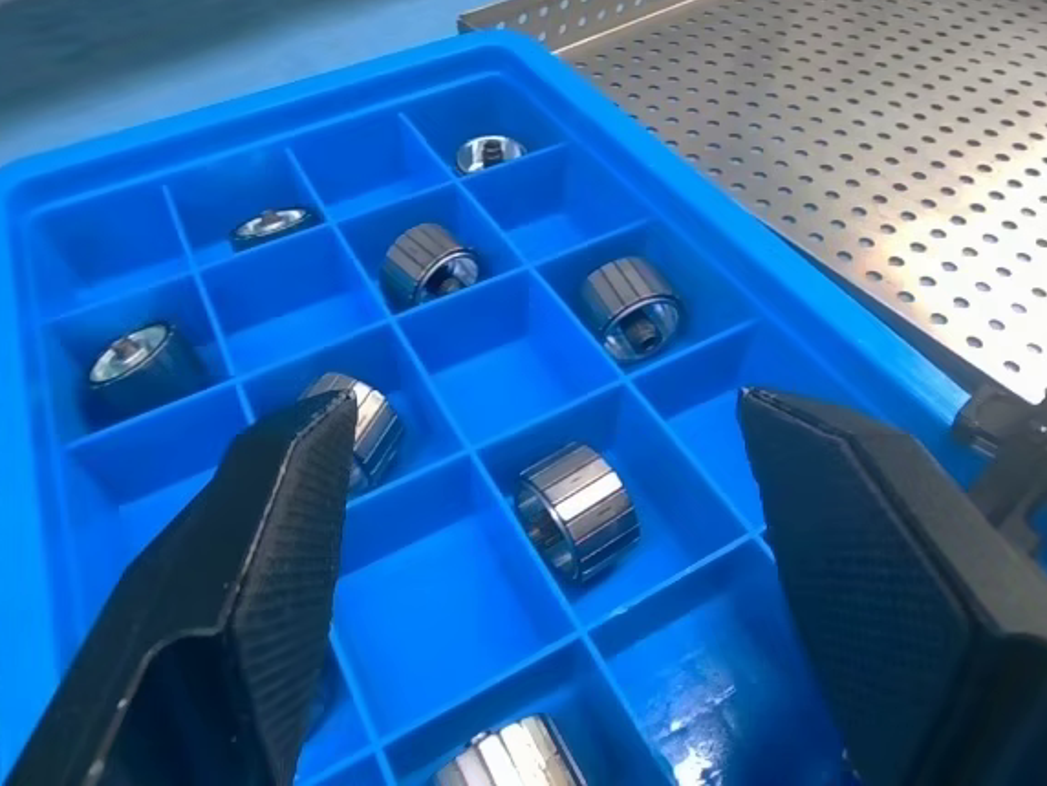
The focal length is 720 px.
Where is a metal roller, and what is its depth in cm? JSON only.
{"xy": [577, 515], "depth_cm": 19.3}
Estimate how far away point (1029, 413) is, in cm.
16.0
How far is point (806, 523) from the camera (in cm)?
8.4
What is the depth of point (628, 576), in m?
0.209
